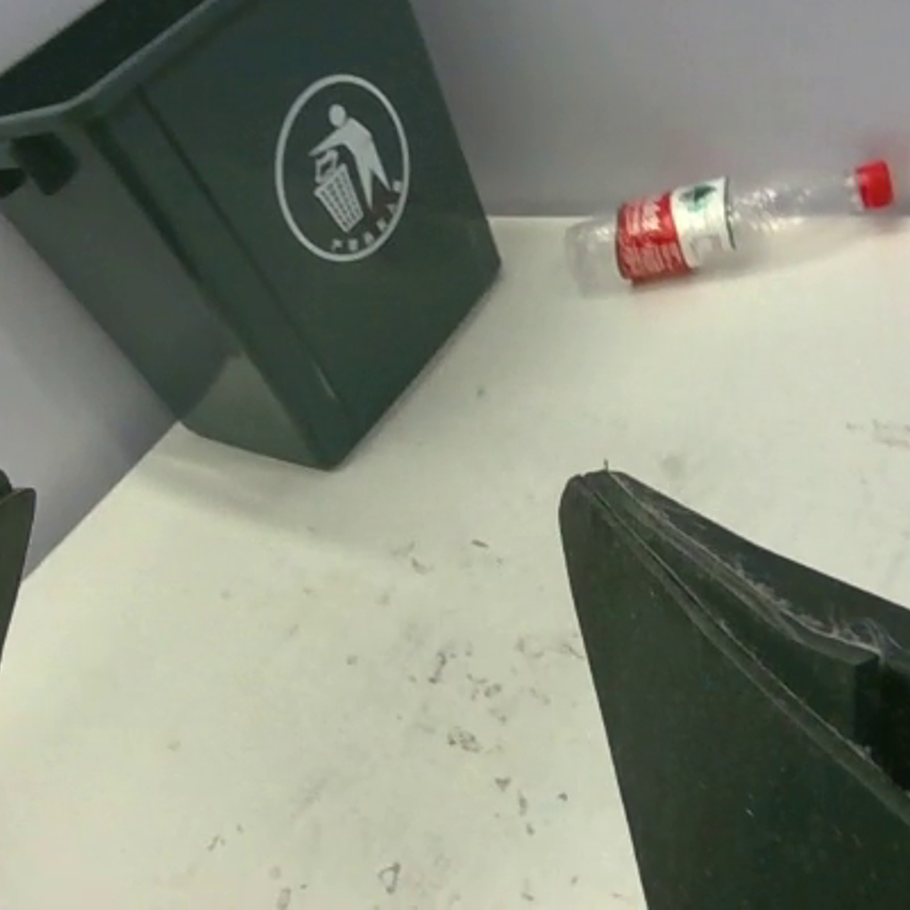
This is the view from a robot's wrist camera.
Question: Answer true or false: the cap at pixel (874,173) is to the right of the bottle at pixel (702,228).
Answer: true

Question: For the quickest grab of the bin at pixel (214,155), should the gripper parked at the left or right edge of the picture be used?
Answer: left

Question: Wiping the photo from its left edge toward its right edge, which gets reached sooner, the bottle at pixel (702,228) or the cap at pixel (874,173)?
Answer: the bottle

Question: Which side should I shove the bin at pixel (214,155) from, right or left, so it slides out of the frame across the more distant side edge?
Answer: left

